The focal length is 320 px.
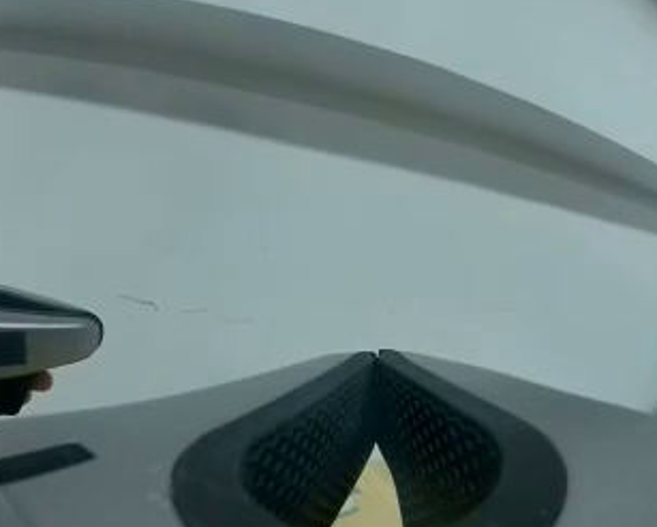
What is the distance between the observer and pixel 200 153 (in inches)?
23.22

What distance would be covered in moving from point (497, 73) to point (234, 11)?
55.8 cm

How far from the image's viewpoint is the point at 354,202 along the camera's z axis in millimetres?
643

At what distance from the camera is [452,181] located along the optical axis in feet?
2.27

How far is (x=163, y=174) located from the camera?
1.882ft

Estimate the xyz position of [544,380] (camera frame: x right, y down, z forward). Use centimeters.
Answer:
(51.9, 31.4, 69.8)

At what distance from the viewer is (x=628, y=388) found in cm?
76.0

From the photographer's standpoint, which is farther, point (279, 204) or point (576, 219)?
point (576, 219)

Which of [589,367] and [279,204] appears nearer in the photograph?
[279,204]

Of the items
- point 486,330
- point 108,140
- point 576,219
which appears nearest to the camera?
point 108,140

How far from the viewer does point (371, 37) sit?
503mm

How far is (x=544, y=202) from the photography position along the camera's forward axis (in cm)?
74.6

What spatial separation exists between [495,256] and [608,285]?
0.47m

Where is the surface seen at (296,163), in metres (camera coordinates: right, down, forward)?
(-0.067, -0.196, 0.626)

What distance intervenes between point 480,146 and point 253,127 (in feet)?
1.81

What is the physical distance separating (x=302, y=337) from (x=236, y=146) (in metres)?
0.38

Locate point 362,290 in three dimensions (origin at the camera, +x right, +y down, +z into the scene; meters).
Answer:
(0.065, 0.053, 0.630)

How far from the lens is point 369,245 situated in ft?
2.10

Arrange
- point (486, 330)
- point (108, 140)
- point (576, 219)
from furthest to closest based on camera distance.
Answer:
point (576, 219), point (486, 330), point (108, 140)

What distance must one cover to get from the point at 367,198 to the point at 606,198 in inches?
33.08

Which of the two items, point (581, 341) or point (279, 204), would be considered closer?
point (279, 204)

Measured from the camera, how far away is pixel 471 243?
0.69 meters

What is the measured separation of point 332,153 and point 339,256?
0.703 ft
